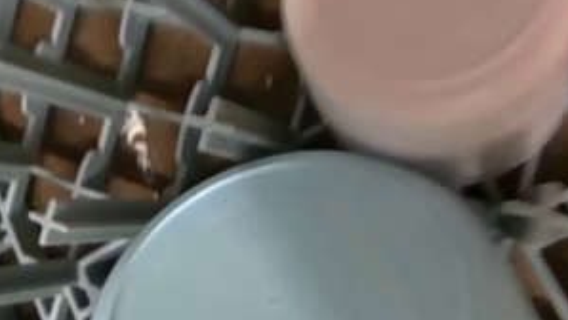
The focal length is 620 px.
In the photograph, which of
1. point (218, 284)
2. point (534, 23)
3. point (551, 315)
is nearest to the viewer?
point (534, 23)

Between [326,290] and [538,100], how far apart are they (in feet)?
0.183

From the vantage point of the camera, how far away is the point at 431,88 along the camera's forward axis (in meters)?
0.122

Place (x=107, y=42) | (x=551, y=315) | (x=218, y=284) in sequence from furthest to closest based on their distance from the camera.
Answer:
1. (x=107, y=42)
2. (x=551, y=315)
3. (x=218, y=284)

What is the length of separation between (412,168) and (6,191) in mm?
187

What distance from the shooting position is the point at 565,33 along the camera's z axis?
0.387 feet

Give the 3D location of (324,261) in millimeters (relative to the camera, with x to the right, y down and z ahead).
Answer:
(8, 22, 138)

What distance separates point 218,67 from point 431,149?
11.9 centimetres

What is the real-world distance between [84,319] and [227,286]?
0.124m

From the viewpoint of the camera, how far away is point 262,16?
23.7 cm

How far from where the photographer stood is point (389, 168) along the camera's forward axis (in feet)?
0.476

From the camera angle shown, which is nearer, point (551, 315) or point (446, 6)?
point (446, 6)

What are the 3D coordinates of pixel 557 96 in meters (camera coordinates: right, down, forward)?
(0.053, -0.013, 0.132)

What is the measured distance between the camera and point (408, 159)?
14.3 centimetres

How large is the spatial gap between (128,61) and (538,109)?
167 mm

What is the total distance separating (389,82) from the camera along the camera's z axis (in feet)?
0.405

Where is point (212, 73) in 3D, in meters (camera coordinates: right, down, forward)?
(-0.028, -0.033, 0.233)

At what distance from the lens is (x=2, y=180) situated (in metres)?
0.245

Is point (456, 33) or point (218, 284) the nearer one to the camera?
point (456, 33)

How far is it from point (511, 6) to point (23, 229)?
0.698 feet

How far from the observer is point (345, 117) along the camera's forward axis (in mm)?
134

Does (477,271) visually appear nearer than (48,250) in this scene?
Yes

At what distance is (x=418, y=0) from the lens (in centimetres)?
12.3
